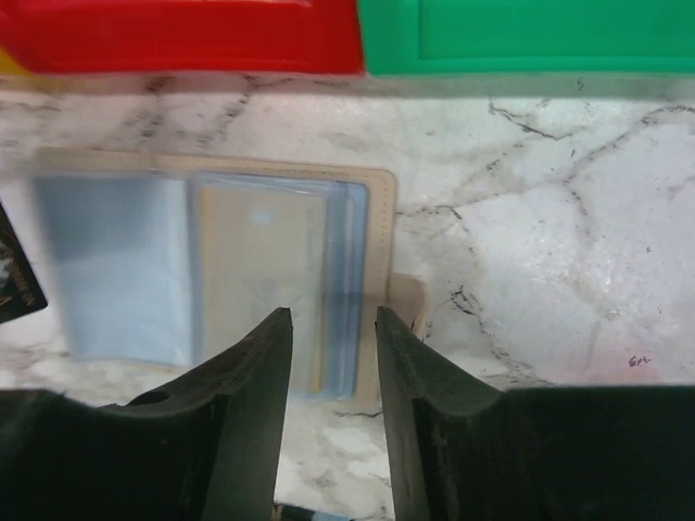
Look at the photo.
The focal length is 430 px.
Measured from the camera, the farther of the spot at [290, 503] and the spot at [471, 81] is the spot at [290, 503].
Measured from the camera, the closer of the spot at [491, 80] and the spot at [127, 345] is the spot at [491, 80].
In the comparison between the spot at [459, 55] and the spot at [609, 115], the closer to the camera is the spot at [459, 55].
